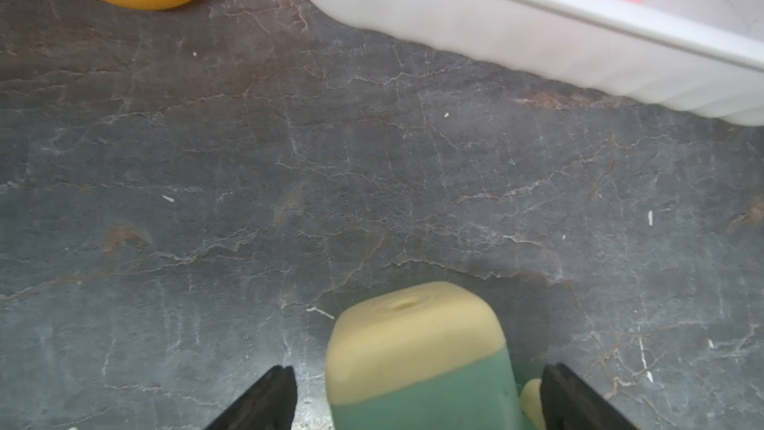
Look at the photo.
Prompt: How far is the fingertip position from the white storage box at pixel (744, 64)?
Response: approximately 17.8 centimetres

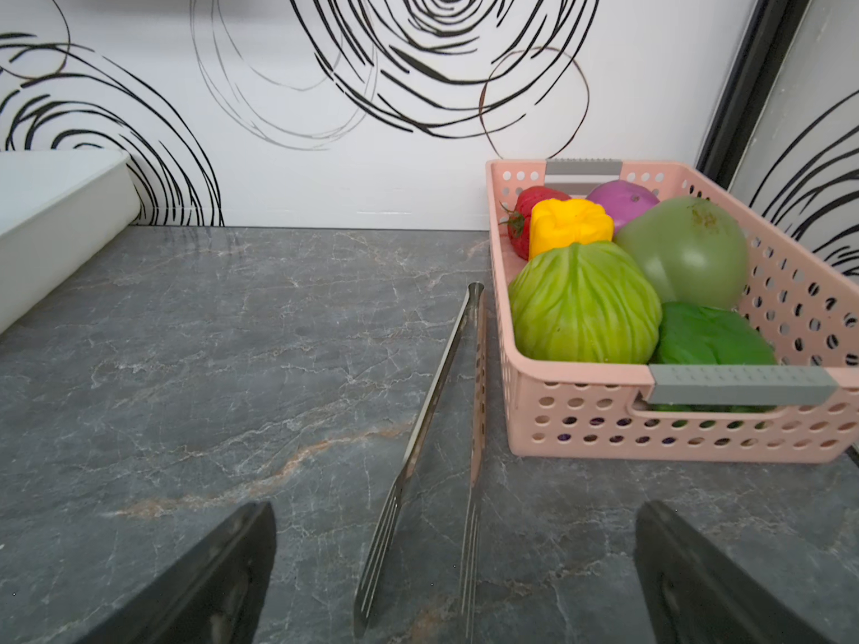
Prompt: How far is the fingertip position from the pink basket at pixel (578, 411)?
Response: approximately 11.9 centimetres

